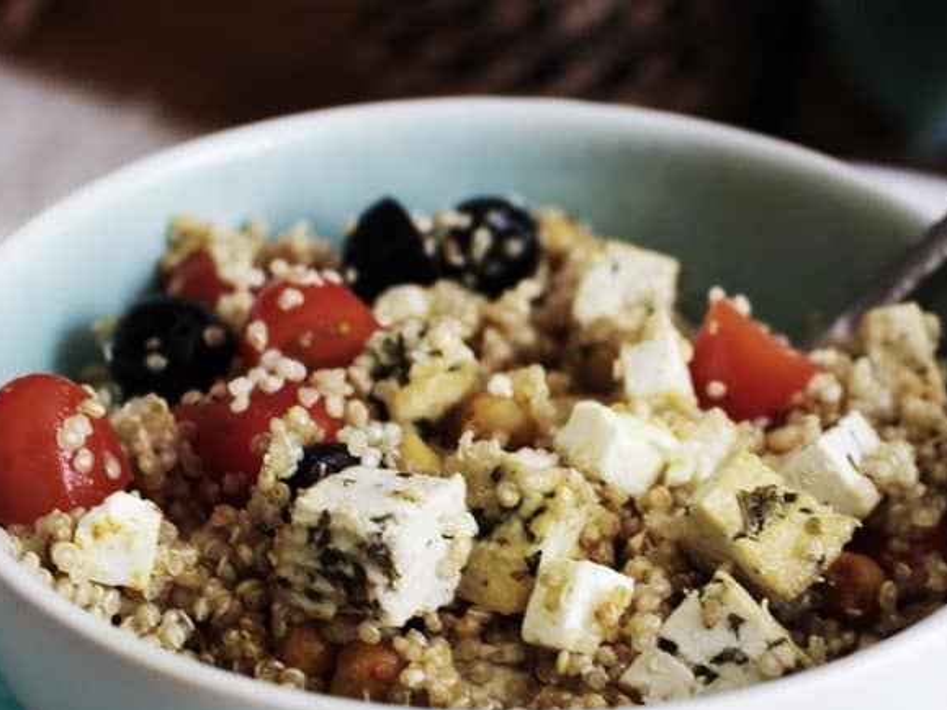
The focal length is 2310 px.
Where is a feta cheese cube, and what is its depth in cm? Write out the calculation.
Location: (375, 543)
Endpoints: (275, 563), (475, 525)
Apparent size = √((475 - 275)² + (563 - 525)²) = 204 px
Physical size ≈ 2.4 cm
Distance from the camera = focal length × physical size / apparent size = 2310 × 2.4 / 204 = 27.2 cm
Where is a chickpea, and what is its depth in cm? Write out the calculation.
Location: (498, 419)
Endpoints: (462, 406), (534, 434)
Apparent size = √((534 - 462)² + (434 - 406)²) = 77 px
Physical size ≈ 1.0 cm
Distance from the camera = focal length × physical size / apparent size = 2310 × 1.0 / 77 = 30.0 cm
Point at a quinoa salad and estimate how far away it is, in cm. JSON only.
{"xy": [491, 467], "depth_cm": 29.2}
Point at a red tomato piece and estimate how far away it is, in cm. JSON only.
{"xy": [41, 452], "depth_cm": 28.9}
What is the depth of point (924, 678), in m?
0.26
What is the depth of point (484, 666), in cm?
28.1
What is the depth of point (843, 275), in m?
0.35
